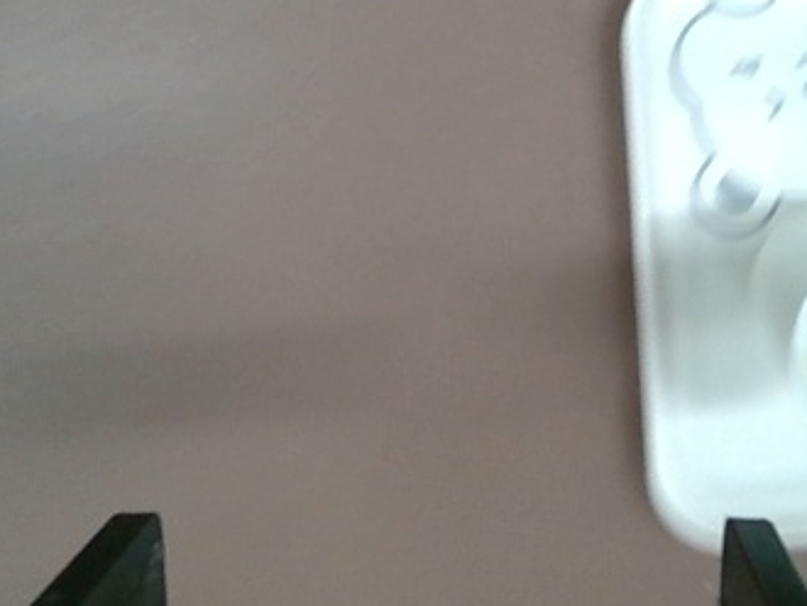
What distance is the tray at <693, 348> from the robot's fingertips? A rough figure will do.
203 mm

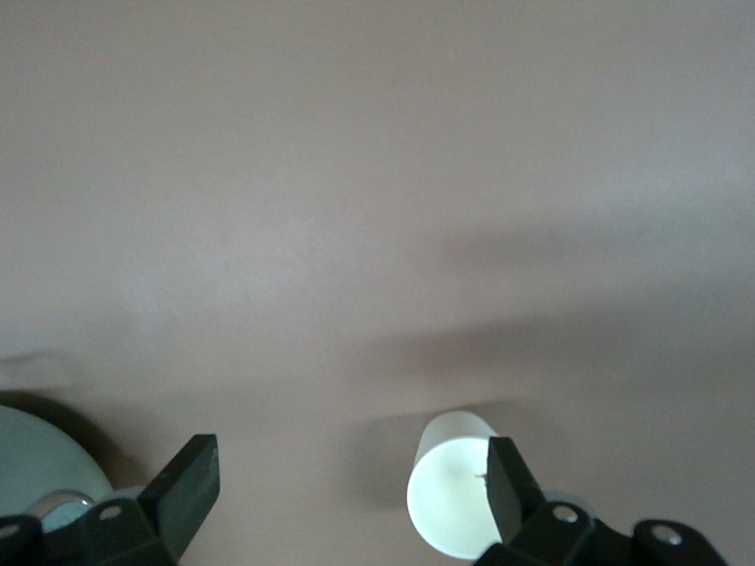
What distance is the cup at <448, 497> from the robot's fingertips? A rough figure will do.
142 mm

